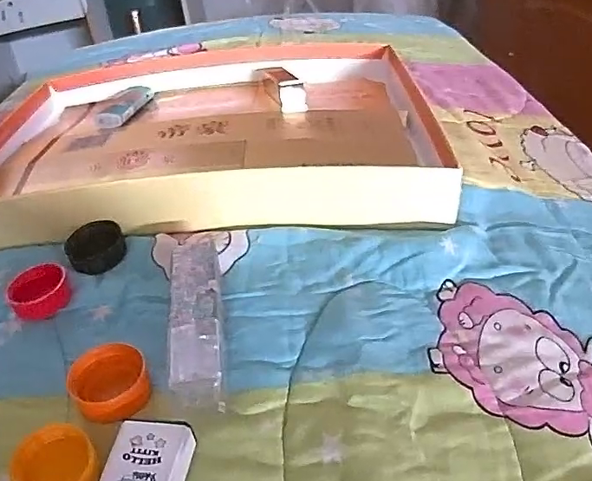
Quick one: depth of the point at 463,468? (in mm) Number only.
156
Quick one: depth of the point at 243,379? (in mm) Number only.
189
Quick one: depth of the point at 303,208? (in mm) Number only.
258
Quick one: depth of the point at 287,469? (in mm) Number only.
158
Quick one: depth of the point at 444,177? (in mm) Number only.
246
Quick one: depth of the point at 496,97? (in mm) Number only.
428
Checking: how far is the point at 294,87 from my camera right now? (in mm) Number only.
382
